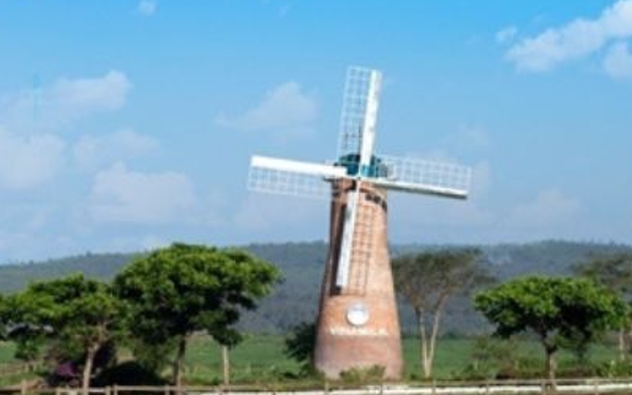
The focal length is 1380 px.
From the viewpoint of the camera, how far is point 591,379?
53.8 m

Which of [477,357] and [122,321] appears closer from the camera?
[122,321]

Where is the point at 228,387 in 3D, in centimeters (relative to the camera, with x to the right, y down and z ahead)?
(-329, 717, 5233)

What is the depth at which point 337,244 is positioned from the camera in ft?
196

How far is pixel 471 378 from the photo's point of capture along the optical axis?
5762 centimetres

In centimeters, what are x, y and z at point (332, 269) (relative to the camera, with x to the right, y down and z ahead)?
(72, 309, 5937)

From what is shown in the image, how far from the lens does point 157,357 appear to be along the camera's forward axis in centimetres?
6449

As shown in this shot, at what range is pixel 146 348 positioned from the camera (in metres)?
64.3

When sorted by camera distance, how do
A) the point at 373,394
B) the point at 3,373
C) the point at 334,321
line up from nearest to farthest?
the point at 373,394
the point at 334,321
the point at 3,373

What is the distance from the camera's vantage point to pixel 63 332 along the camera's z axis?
58.1m

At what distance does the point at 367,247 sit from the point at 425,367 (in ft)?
53.6

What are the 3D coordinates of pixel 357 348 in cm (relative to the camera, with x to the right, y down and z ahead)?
(178, 638, 5852)

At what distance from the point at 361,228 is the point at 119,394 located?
40.5 ft

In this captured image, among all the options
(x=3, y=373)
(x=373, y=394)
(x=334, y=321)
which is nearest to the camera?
(x=373, y=394)

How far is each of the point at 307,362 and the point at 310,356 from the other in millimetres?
759

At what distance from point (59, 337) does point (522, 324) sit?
20.0 metres

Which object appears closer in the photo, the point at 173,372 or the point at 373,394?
the point at 373,394

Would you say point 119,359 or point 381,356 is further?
point 119,359

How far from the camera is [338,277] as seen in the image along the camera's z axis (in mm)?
58657

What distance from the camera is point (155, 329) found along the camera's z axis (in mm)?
58333

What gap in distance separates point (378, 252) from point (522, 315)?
6.77 metres

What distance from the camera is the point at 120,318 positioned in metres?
57.8

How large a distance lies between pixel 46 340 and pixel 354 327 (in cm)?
1576
